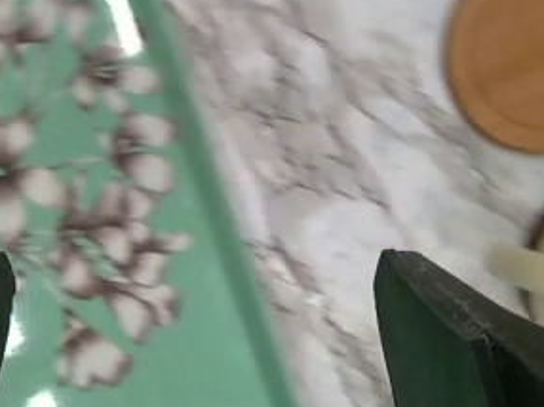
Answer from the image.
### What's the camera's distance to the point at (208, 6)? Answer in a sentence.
The photo places the point at (208, 6) at a depth of 32.1 cm.

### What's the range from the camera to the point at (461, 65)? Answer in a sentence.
The distance between the lens and the point at (461, 65) is 33.2 cm.

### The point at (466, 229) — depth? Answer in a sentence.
The point at (466, 229) has a depth from the camera of 34.6 cm.

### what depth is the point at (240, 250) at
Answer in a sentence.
From the lens, the point at (240, 250) is about 32.4 cm away.

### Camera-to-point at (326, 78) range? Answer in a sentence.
In this image, the depth of the point at (326, 78) is roughly 33.1 cm.

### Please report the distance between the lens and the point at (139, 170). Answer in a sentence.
From the lens, the point at (139, 170) is about 32.0 cm away.

